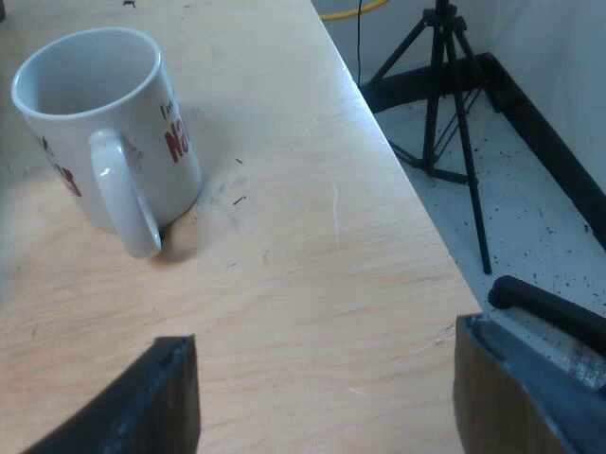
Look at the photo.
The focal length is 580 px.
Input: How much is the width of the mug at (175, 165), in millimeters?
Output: Around 77 mm.
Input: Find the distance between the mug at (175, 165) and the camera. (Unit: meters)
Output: Around 0.344 m.
